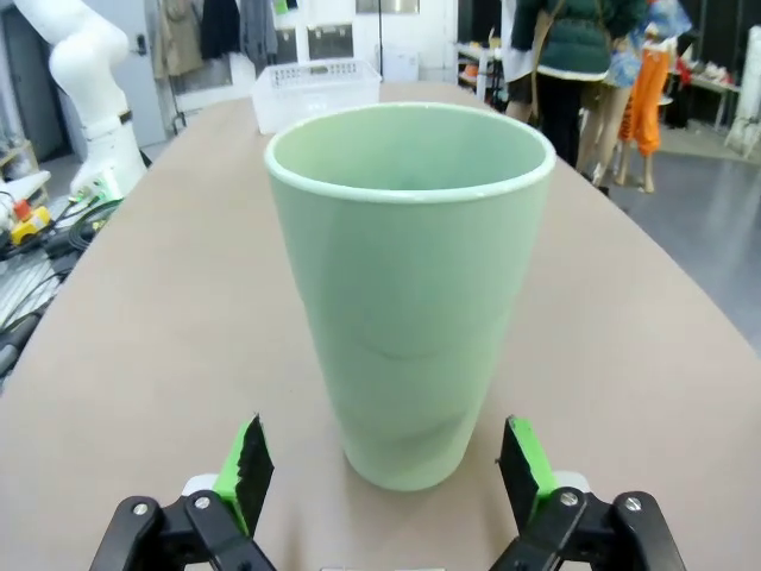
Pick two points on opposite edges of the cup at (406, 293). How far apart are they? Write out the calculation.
Real size ≈ 7.2 cm
Edges: (308, 318), (527, 264)
Size in pixels = √((527 - 308)² + (318 - 264)²) = 226 px
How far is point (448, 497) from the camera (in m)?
0.197
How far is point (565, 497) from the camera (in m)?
0.086
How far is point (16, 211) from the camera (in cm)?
65.1
